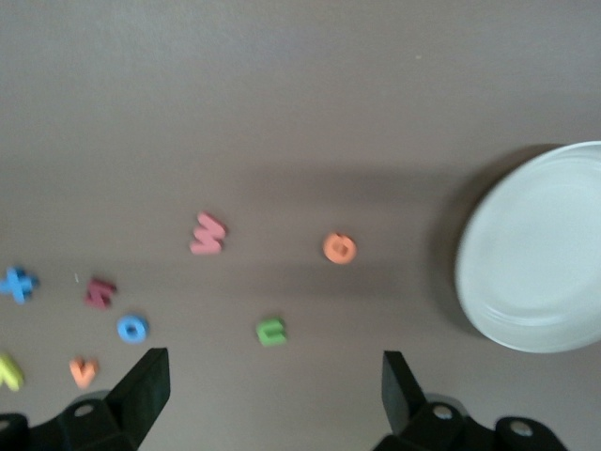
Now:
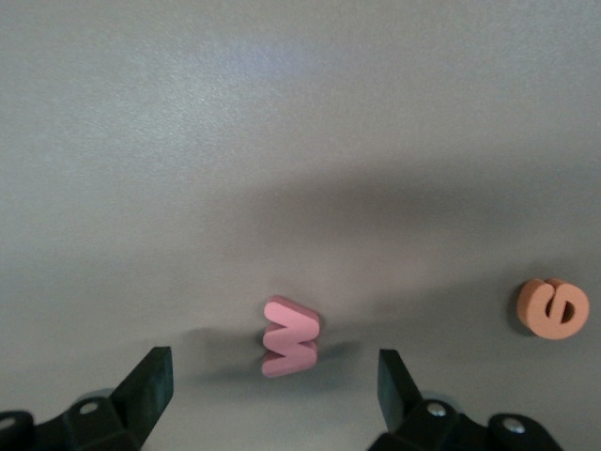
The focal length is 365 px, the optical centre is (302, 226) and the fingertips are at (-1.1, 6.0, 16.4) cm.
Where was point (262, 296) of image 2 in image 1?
[198, 209]
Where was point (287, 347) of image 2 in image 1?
[206, 239]
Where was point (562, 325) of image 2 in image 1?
[343, 257]
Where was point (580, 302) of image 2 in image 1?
[350, 245]
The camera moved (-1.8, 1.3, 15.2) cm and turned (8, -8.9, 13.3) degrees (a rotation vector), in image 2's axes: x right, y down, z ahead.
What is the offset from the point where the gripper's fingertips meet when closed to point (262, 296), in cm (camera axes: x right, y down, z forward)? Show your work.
Match in image 1: (198, 209)
Lens distortion: small
Corrected for the turn = (198, 209) rotated by (-8, 8.9, -13.3) degrees = (261, 277)
Shift in y = 277 - 296 = -19 px
Pixels from centre = 277 - 226 = 51 px
Depth = (focal length * move down - pixels from centre * move ahead) / shift = (365 * 1.3 - 51 * 15.2) / (-19) = (474.5 - 775.2) / (-19) = -300.7 / (-19) = 15.8 cm
Right of the camera = (x - centre x) * depth / focal length = (262 - 302) * 15.8 / 365 = -1.7 cm
Down from the camera = (y - centre y) * depth / focal length = (296 - 226) * 15.8 / 365 = 3.0 cm
From the fingertips = (right, down, depth) - fingertips = (-1.7, 3.0, 15.8) - (-1.1, 6.0, 16.4) = (-0.6, -3.0, -0.6) cm
Would the fingertips close on that exact spot? no
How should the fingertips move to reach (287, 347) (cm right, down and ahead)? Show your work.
Match in image 1: (206, 239)
Lens distortion: small
Corrected for the turn = (206, 239) rotated by (-8, 8.9, -13.3) degrees = (274, 304)
Shift in y = 304 - 347 = -43 px
Pixels from centre = 304 - 226 = 78 px
Depth = (focal length * move down - pixels from centre * move ahead) / shift = (365 * 1.3 - 78 * 15.2) / (-43) = (474.5 - 1185.6) / (-43) = -711.1 / (-43) = 16.5 cm
Right of the camera = (x - centre x) * depth / focal length = (287 - 302) * 16.5 / 365 = -0.7 cm
Down from the camera = (y - centre y) * depth / focal length = (347 - 226) * 16.5 / 365 = 5.5 cm
From the fingertips = (right, down, depth) - fingertips = (-0.7, 5.5, 16.5) - (-1.1, 6.0, 16.4) = (0.4, -0.5, 0.1) cm
Would the fingertips close on that exact spot? yes
